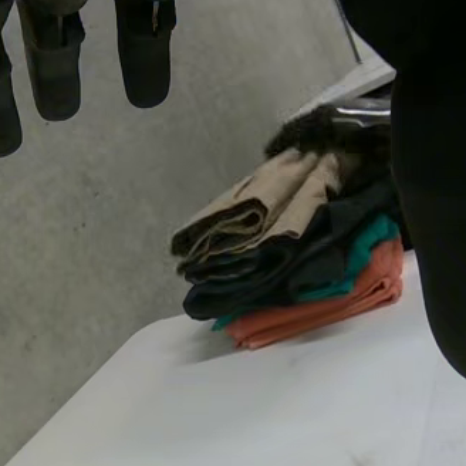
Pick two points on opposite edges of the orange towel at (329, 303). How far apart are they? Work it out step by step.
Real span ~ 20.1 cm
Edge pixels: (245, 348), (402, 265)
Apparent span = sqrt((402 - 245)**2 + (348 - 265)**2) = 178 px
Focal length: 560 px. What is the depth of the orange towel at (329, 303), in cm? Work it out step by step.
Distance = focal length * real span / apparent span = 560 * 20.1 / 178 = 63.2 cm
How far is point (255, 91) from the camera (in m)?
1.614
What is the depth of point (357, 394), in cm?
49.5
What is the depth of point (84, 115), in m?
1.020
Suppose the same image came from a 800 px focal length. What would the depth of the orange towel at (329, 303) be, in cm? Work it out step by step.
Distance = focal length * real span / apparent span = 800 * 20.1 / 178 = 90.3 cm
